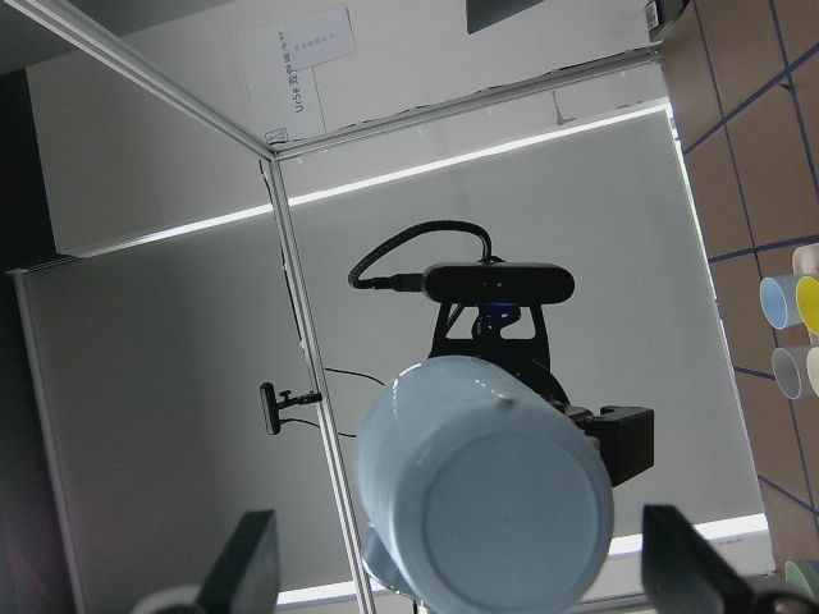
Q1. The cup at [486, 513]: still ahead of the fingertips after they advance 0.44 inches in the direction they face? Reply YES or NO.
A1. YES

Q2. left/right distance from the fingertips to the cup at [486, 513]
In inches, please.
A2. right by 0.4

